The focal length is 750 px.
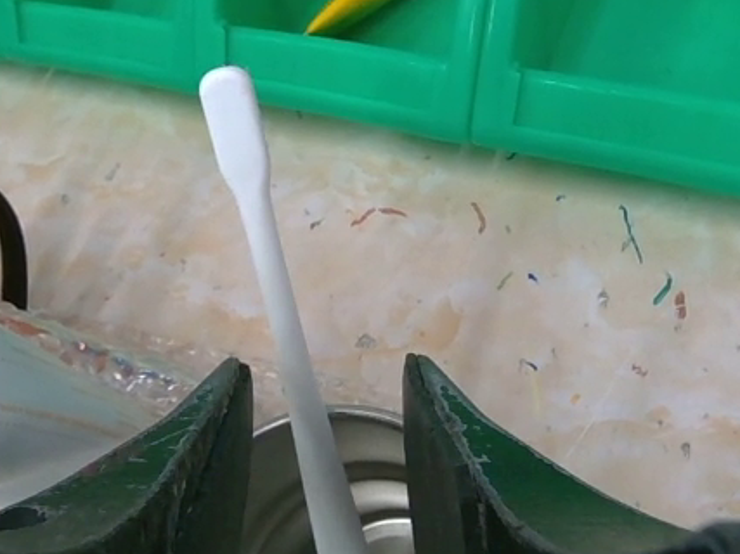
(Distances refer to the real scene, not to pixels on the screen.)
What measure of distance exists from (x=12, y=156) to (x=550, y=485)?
0.350 m

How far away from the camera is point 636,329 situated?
25.4 cm

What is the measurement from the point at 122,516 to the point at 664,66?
0.290 m

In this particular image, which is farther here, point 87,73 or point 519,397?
point 87,73

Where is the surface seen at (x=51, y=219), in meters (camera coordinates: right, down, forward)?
(-0.146, -0.027, 0.338)

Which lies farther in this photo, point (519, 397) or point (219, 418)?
point (519, 397)

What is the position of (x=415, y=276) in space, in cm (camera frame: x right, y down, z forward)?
(1.7, 0.0, 28.2)

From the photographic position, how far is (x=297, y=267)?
11.64 inches

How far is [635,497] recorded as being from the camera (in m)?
0.229

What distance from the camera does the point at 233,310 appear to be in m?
0.292

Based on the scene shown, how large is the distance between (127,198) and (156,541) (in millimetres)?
285

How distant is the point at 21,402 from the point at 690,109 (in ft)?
0.682

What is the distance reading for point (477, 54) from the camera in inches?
10.12

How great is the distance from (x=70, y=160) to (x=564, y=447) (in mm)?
259

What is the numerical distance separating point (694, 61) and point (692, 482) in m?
0.167

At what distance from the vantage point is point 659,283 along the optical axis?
0.853 ft

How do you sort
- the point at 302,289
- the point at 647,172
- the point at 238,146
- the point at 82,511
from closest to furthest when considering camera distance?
the point at 82,511 < the point at 238,146 < the point at 647,172 < the point at 302,289

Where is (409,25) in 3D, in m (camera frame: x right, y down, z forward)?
(0.018, -0.114, 0.338)

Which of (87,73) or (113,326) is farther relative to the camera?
(87,73)

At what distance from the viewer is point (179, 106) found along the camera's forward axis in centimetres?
35.5

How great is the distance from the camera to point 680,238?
266 mm

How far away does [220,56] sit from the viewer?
301 mm

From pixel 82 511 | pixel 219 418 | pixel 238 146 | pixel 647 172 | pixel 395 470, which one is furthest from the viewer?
pixel 647 172
